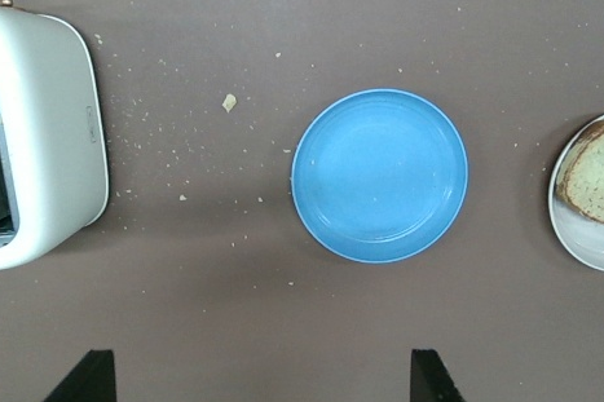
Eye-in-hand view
> The toaster would end up on which side, left or right, if the picture were turned through 360°?
left
> If this photo were rotated 180 degrees, would the toaster end up left of centre?
no
